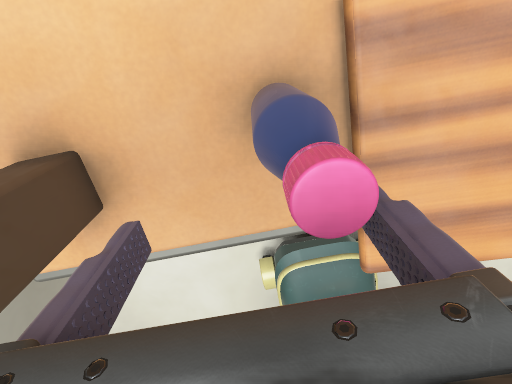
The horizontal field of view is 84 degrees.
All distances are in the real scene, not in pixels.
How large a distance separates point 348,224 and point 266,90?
139mm

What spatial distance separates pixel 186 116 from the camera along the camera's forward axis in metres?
0.24

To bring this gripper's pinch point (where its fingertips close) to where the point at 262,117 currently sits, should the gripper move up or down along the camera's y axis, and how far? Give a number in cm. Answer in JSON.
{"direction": "up", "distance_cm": 4.9}

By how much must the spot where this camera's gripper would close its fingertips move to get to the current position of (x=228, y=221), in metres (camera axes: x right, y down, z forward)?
(-0.021, 0.016, 0.126)

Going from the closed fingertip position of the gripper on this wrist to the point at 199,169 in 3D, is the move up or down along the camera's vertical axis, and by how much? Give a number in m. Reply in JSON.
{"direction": "up", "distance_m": 0.033}

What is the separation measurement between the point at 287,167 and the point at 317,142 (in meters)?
0.01

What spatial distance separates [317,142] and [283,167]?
0.065ft

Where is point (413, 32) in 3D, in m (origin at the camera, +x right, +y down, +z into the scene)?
(0.108, -0.109, 0.197)

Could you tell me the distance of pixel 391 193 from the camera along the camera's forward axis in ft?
0.81

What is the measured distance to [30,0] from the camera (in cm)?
20.1

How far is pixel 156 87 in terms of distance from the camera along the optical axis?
226 millimetres

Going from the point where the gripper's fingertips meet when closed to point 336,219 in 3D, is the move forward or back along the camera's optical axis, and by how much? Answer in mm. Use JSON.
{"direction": "back", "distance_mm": 68}

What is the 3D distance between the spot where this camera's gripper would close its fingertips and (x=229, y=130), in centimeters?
11.2

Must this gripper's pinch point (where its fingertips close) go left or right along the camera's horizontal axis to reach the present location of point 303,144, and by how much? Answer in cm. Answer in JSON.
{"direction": "right", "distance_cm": 2.2}

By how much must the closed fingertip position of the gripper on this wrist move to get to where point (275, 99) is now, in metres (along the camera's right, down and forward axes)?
(0.015, -0.059, -0.009)

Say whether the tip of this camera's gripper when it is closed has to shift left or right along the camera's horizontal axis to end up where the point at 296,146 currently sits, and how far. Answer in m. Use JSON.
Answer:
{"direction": "right", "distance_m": 0.020}

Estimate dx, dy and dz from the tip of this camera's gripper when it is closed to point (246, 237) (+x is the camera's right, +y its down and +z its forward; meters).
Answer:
(-0.005, 0.034, 0.143)

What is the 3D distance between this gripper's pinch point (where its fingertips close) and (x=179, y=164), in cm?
12.4

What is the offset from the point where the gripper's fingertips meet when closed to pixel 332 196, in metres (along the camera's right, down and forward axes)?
(0.027, -0.012, -0.072)

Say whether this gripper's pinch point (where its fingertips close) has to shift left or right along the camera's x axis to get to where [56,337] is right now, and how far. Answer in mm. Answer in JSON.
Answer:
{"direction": "left", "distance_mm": 55}
